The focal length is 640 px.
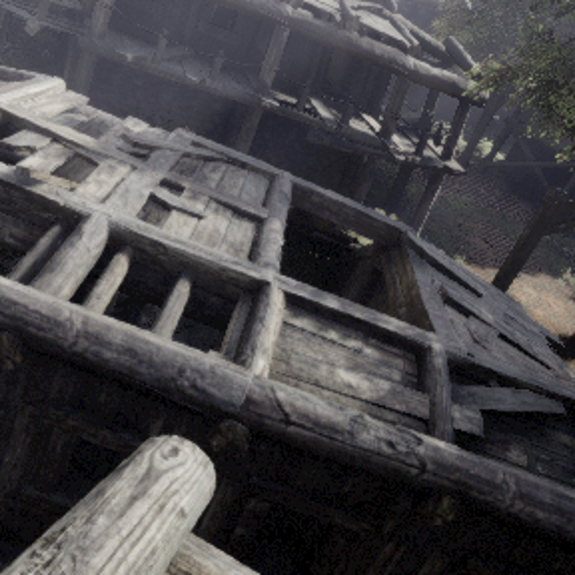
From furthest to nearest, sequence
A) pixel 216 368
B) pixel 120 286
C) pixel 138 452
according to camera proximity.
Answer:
pixel 120 286, pixel 216 368, pixel 138 452

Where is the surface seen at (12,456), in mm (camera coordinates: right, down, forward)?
(-2821, 1741, 6271)

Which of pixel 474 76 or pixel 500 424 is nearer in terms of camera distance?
pixel 500 424

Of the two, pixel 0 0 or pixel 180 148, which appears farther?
pixel 0 0

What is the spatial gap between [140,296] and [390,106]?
14.1 m

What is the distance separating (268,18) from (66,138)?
9873 millimetres

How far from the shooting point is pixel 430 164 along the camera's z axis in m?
21.0

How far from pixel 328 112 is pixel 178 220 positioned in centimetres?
1245

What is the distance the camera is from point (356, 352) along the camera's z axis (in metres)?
7.62

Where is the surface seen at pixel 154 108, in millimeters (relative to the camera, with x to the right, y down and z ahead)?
(-4044, -5294, 19688)

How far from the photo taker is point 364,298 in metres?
12.8

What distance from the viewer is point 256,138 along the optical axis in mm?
21321

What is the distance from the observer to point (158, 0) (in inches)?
727

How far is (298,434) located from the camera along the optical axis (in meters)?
5.92

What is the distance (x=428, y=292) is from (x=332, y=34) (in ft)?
36.4

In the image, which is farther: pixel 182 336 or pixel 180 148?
pixel 182 336

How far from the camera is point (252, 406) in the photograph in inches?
232

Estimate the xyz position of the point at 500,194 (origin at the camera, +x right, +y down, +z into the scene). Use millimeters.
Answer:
(10626, -4500, 33436)

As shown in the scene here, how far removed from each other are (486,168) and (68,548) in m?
36.0

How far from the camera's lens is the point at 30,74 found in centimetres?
1141

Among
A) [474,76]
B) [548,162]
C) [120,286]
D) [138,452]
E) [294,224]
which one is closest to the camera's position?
[138,452]

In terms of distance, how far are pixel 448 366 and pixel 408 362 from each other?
49 cm

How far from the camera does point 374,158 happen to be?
20.4 meters
